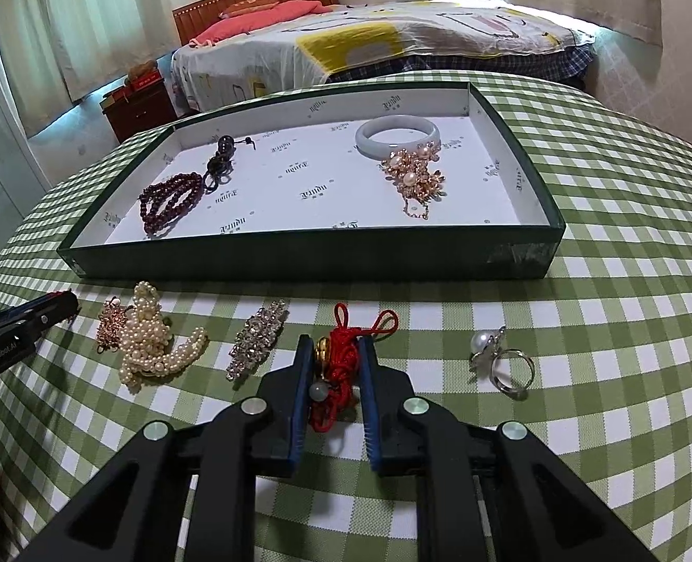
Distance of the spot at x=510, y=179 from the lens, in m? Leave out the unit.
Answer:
0.177
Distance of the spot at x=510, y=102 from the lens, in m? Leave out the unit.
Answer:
0.271
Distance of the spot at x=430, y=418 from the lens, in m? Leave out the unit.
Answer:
0.068
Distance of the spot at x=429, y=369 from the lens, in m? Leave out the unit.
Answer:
0.124
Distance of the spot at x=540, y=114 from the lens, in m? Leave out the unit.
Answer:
0.258
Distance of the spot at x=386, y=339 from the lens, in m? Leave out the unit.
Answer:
0.136
